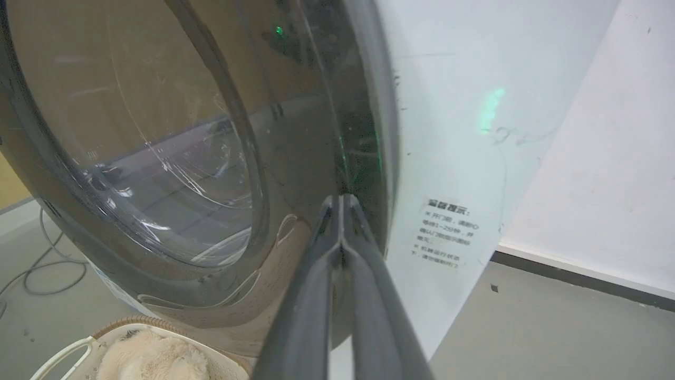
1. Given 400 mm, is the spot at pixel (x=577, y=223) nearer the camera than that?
No.
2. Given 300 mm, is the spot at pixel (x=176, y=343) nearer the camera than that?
No.
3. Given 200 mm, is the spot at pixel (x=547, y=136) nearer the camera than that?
Yes.
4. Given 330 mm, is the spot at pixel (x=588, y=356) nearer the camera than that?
No.
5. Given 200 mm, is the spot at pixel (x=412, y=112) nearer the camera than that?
Yes.
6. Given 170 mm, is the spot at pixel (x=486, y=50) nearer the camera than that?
Yes.
